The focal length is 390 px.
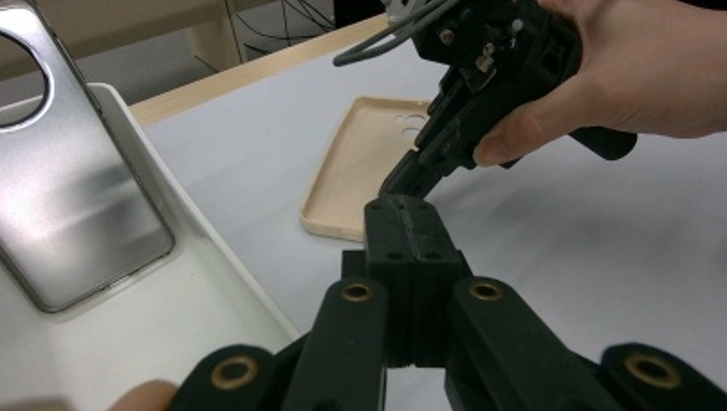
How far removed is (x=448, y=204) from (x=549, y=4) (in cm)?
13.7

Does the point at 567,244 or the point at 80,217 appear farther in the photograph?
the point at 567,244

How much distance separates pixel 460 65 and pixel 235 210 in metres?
0.19

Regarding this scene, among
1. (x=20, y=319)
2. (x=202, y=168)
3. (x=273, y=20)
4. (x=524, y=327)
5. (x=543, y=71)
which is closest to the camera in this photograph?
(x=524, y=327)

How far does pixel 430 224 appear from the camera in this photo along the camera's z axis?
97 millimetres

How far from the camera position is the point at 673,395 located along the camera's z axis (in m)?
0.05

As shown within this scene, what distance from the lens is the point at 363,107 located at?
0.38 metres

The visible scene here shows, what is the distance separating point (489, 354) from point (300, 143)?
0.30 m

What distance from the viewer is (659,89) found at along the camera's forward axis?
0.548 feet

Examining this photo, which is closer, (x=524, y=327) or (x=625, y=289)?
(x=524, y=327)

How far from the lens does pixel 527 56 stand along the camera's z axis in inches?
6.86

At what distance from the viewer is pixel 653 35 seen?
17.2cm

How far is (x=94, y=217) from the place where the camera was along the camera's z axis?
0.23 meters

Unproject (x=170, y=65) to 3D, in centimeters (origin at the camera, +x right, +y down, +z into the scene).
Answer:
(-99.2, -71.9, 199.6)

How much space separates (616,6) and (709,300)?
0.17 metres

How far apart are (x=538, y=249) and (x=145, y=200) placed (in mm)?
252

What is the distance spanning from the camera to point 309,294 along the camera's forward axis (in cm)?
23.4

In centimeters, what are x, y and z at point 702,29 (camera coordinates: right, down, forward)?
(14.6, -7.6, 16.6)

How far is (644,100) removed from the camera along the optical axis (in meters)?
0.17

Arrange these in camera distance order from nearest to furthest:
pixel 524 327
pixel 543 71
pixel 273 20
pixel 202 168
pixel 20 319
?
pixel 524 327, pixel 543 71, pixel 20 319, pixel 202 168, pixel 273 20

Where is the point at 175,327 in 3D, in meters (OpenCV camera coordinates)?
(-0.105, 0.068, 0.219)

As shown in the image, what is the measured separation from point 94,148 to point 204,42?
1856 mm

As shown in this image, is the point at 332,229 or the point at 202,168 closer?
the point at 332,229
